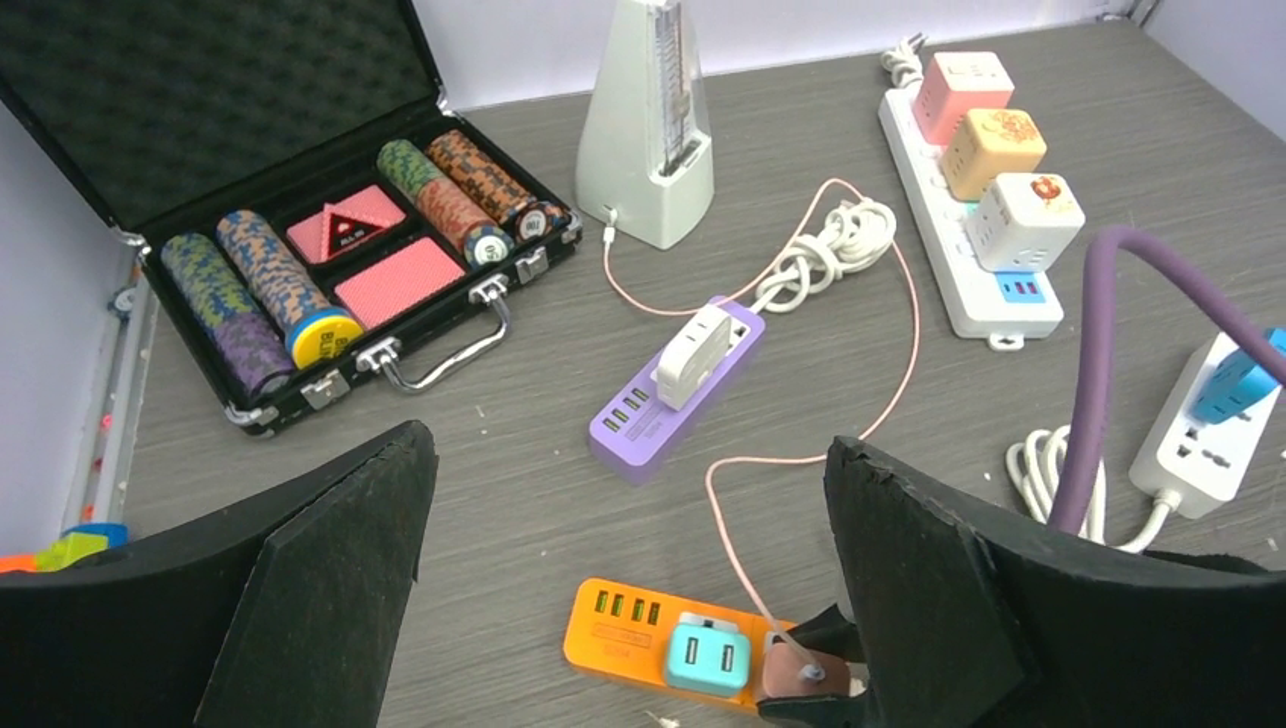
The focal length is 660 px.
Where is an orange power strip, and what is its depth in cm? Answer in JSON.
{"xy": [622, 621], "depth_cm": 37.5}
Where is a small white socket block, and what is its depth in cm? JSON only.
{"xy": [1024, 223], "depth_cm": 48.6}
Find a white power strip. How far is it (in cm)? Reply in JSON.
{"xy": [1003, 304], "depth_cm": 51.3}
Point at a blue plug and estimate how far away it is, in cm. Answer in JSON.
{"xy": [1239, 385], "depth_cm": 41.8}
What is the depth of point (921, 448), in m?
0.48
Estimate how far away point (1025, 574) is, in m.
0.07
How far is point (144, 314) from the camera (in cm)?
55.1
